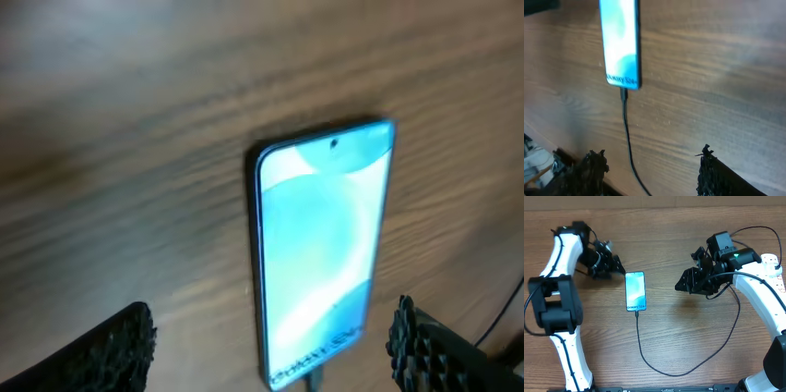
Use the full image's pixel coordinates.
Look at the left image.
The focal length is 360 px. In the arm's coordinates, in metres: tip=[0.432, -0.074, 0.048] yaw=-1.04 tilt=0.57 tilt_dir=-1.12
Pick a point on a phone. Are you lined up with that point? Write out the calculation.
Phone: at (324, 251)
Going straight down, the gripper lands at: (194, 222)
Gap right in the picture ≈ 0.061 m
Gap up in the picture ≈ -0.034 m
Picture right, in the arm's axes = (cos(yaw), sin(yaw)) = (cos(-1.04), sin(-1.04)) = (0.506, -0.862)
Picture up, in the arm's axes = (-sin(yaw), cos(yaw)) = (0.862, 0.506)
Move = gap right * picture right + gap up * picture up = 0.061 * (0.506, -0.862) + (-0.034) * (0.862, 0.506) = (0.002, -0.070) m
Target = tip + move = (0.432, -0.074) + (0.002, -0.070) = (0.434, -0.144) m
Distance to move = sqrt(0.002^2 + (-0.070)^2) = 0.070 m
Lined up (within 0.02 m)? 0.070 >= 0.02, so no
